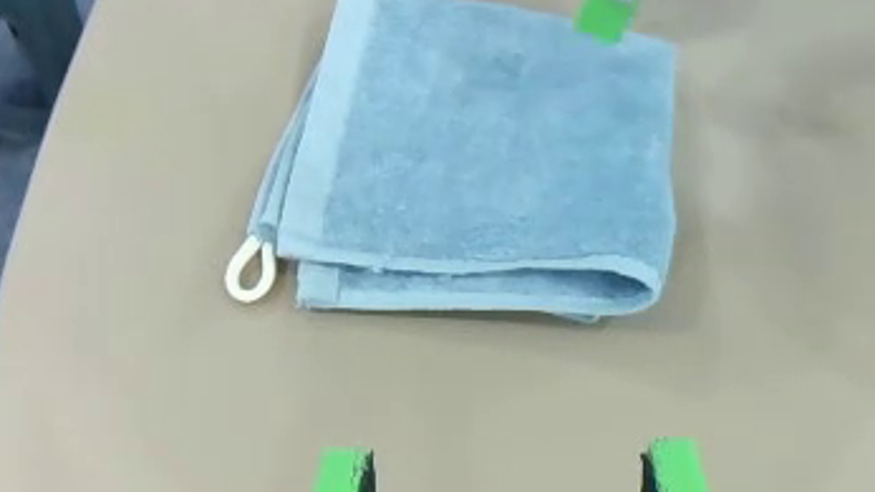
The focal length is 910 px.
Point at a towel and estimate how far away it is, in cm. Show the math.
Location: (470, 160)
Edge pixels: (285, 135), (671, 199)
Size in the image = √((671 − 285)² + (199 − 135)²) = 391 px
Physical size ≈ 19.4 cm
Depth = focal length × physical size / size in the image = 910 × 19.4 / 391 = 45.2 cm
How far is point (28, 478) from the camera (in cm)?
34.5
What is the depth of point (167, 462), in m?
0.358
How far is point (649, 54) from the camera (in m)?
0.495
